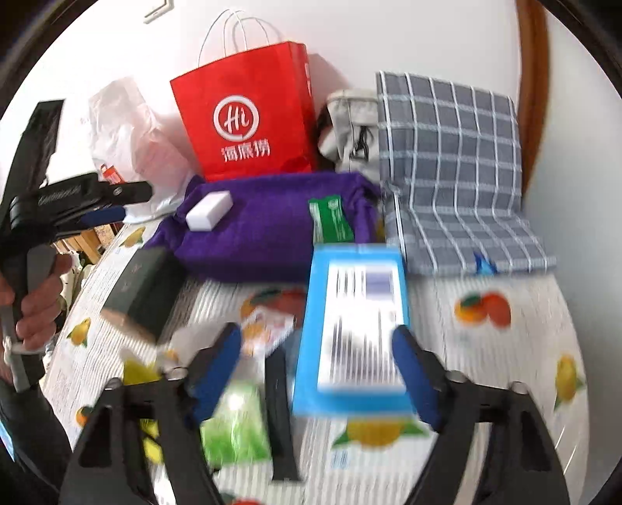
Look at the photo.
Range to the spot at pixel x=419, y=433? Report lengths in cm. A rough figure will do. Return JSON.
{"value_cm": 16}

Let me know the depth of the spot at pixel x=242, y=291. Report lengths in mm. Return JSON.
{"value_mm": 289}

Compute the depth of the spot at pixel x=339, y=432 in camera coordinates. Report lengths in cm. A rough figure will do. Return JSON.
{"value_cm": 17}

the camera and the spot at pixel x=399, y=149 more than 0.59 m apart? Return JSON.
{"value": false}

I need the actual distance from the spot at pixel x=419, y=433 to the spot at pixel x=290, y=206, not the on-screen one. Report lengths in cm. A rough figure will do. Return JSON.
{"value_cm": 37}

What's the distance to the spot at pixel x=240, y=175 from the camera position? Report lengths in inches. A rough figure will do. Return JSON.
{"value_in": 17}

